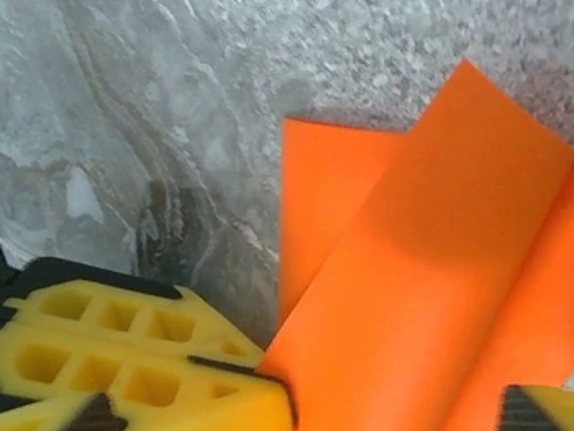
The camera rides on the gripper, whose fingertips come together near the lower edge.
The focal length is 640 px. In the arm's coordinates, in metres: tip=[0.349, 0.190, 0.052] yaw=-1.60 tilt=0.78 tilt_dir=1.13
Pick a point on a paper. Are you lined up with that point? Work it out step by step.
Paper: pixel (460, 251)
Going straight down, the gripper lands at: (419, 352)
Offset right in the picture ≈ 0.007 m
Offset up in the picture ≈ 0.020 m
Picture right, in the arm's axes = (cos(yaw), sin(yaw)) = (cos(-1.60), sin(-1.60)) = (-0.029, -1.000)
Picture up, in the arm's axes = (-sin(yaw), cos(yaw)) = (1.000, -0.029)
Move = offset right × picture right + offset up × picture up = 0.007 × (-0.029, -1.000) + 0.020 × (1.000, -0.029) = (0.020, -0.008) m
Goal = tip + move = (0.349, 0.190) + (0.020, -0.008) = (0.369, 0.182) m
Length of the move = √(0.020² + (-0.008)²) = 0.022 m
Lined up (within 0.02 m)? 0.022 ≥ 0.02, so no
